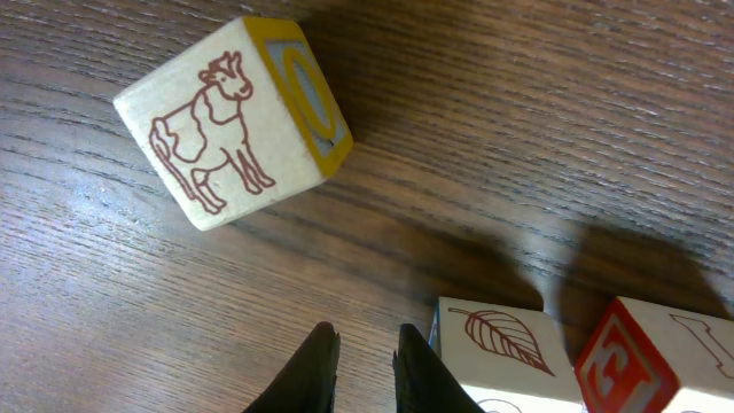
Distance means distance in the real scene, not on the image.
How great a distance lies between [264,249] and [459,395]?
2.76 inches

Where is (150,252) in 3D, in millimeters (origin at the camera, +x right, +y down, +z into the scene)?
(-68, 15, 118)

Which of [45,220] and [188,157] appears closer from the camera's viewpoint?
[188,157]

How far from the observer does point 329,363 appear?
8.0 centimetres

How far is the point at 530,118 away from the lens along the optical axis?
85 mm

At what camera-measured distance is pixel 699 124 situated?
0.080 metres

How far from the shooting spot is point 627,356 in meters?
0.089

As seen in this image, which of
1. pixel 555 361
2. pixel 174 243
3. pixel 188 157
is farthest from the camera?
pixel 174 243

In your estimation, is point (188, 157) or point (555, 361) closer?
point (188, 157)

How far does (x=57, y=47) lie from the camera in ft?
0.319

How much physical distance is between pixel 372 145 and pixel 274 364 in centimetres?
8.6

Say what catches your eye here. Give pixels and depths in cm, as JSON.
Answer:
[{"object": "cow block", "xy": [212, 126], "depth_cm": 6.4}, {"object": "leaf block", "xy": [499, 337], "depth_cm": 9.3}, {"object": "red-faced block", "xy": [626, 367], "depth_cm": 8.9}]

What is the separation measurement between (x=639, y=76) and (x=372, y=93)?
2.27 inches

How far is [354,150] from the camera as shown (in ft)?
0.309

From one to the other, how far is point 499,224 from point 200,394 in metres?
0.128

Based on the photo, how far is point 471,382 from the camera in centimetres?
8.0

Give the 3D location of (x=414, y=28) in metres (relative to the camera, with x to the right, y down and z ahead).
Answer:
(0.011, -0.039, 0.081)

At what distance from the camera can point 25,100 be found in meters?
0.105
